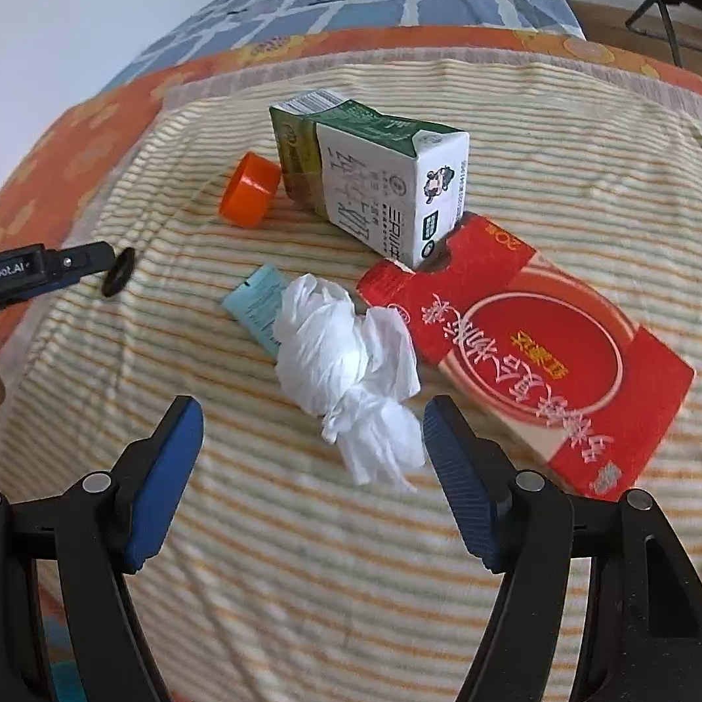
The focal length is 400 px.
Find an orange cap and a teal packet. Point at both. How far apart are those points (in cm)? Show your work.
Orange cap: at (248, 189), depth ≈ 22.2 cm
Teal packet: at (256, 300), depth ≈ 21.6 cm
Difference in the image plane ≈ 6.3 cm
Depth difference = 22.2 - 21.6 = 0.6 cm
Total distance = √(difference in the image plane² + depth difference²) = √(6.3² + 0.6²) = 6.3 cm
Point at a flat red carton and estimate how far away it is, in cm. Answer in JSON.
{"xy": [538, 346], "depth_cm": 14.0}
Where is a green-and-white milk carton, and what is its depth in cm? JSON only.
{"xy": [374, 169], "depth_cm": 16.5}
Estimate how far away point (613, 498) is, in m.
0.104
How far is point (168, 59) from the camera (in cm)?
68.5
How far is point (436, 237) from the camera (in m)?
0.179
